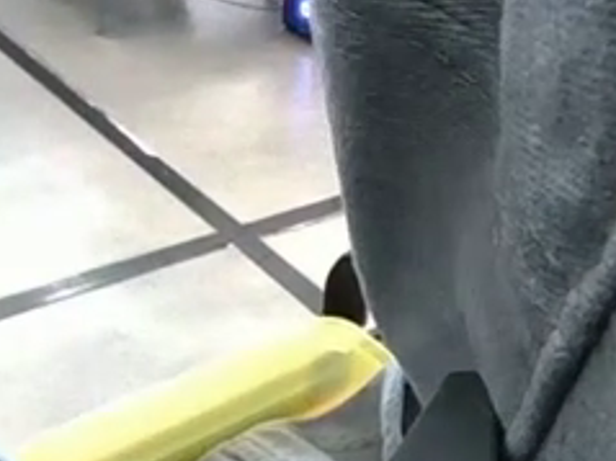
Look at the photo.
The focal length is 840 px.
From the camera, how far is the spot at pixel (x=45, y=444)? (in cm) approximately 40.5 cm
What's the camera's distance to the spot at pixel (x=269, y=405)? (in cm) approximately 47.0 cm
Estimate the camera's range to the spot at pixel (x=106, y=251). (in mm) approximately 2340 mm
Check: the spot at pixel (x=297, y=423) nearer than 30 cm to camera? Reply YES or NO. NO
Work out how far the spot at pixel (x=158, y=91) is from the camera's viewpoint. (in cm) approximately 328.2 cm
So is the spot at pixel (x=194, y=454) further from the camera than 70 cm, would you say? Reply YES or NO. NO
